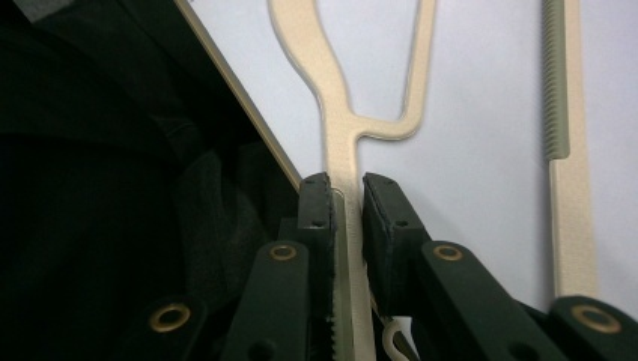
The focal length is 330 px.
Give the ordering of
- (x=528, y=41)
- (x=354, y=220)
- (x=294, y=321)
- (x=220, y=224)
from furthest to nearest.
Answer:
1. (x=220, y=224)
2. (x=528, y=41)
3. (x=354, y=220)
4. (x=294, y=321)

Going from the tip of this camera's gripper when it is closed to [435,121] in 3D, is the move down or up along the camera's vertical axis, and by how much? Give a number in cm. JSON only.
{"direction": "up", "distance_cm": 2.5}

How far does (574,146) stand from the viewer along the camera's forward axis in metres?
0.097

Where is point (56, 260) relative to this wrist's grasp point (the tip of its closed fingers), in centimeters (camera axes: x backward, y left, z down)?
(-0.9, 10.7, 2.4)

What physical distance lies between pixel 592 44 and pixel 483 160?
0.205 feet

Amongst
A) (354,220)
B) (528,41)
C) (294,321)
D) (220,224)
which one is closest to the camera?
(294,321)

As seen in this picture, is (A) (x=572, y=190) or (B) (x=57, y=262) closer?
(A) (x=572, y=190)

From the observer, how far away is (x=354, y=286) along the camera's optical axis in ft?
0.275

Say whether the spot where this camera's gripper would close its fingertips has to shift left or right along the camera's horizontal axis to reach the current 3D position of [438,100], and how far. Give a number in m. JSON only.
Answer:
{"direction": "right", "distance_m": 0.029}

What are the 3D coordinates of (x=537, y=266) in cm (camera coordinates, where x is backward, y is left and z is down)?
(-8.8, -6.0, 2.4)

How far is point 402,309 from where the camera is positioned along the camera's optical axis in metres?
0.074

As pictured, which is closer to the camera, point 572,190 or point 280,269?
point 280,269

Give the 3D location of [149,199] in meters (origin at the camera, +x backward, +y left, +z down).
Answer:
(-0.173, 0.090, 0.010)

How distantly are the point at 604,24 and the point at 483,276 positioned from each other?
120mm

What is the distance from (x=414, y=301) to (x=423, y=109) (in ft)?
0.193

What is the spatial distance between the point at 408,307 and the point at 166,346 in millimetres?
50

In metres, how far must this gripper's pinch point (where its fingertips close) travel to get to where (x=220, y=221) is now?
0.110

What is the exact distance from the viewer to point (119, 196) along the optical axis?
15.4 cm

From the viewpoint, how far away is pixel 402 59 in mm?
109

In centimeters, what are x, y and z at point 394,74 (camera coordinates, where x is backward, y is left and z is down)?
(-10.6, -2.5, -3.4)

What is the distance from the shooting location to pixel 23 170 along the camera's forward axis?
0.124 metres

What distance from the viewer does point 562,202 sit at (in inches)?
3.59

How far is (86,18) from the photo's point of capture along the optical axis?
0.255 m

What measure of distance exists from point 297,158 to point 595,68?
0.103 m

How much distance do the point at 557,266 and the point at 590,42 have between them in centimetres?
8.1

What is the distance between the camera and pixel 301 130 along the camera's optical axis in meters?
0.099
